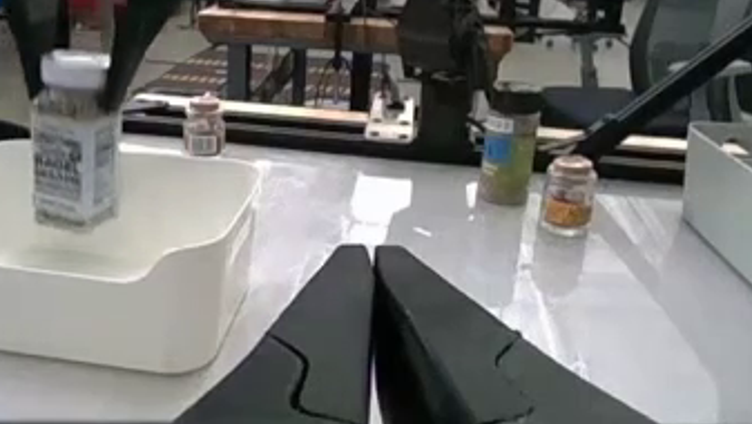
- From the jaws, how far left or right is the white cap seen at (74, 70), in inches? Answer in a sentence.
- The side-to-side move that centers the gripper on the white cap seen at (74, 70) is 6 in to the left.
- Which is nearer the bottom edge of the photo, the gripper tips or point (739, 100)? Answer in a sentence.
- The gripper tips are closer to the bottom edge than point (739, 100).
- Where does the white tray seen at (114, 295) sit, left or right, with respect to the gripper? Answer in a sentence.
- From the hand's current position, the white tray seen at (114, 295) is to the left.
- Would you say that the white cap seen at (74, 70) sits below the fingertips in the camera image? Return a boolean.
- False.
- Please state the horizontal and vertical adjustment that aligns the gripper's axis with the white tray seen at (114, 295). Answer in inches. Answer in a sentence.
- To line the gripper up with the white tray seen at (114, 295) in its own frame, it should move 4 in to the left and 5 in down.
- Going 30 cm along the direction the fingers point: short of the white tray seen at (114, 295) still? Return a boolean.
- False
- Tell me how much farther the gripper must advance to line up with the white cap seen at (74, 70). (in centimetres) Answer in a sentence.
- Counting only the direction the gripper points, the white cap seen at (74, 70) is ahead of the jaw tips by 31 cm.
